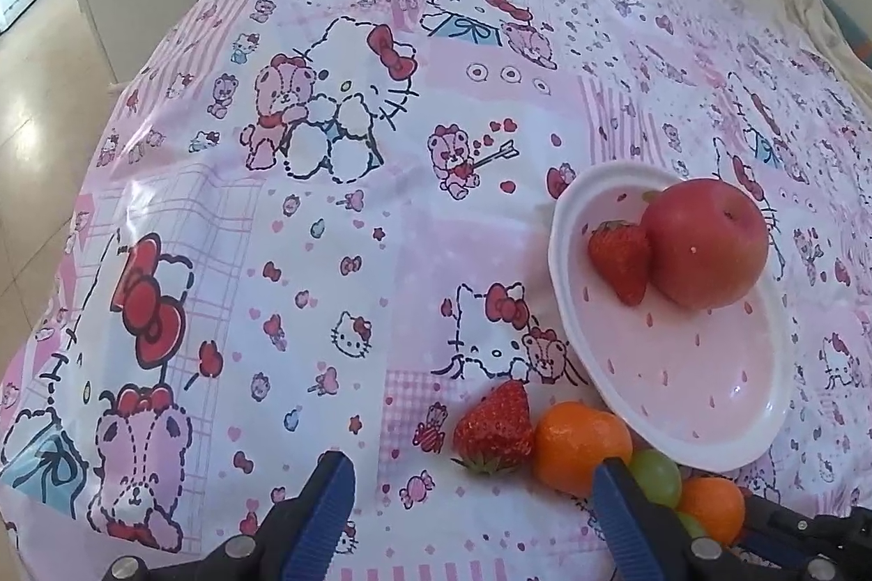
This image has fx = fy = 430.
**If the image is split into two equal columns numbered 0 and 1 from the left, which holds the bowl seen at <703, 384>, column 0 or column 1?**
column 1

**Asked which side of the strawberry seen at <494, 435> the apple seen at <707, 233> is on, which answer would be the truth, left or right?**
right

**If you convert top-origin pixel y to y-up coordinates using y' = height - y, which has the smaller y', the apple seen at <707, 233> or the strawberry seen at <494, 435>?**
the strawberry

**Copying the photo's arrangement of the strawberry seen at <494, 435> and the apple seen at <707, 233> onto a shelf, which side would the apple seen at <707, 233> occupy, right or left?**
right

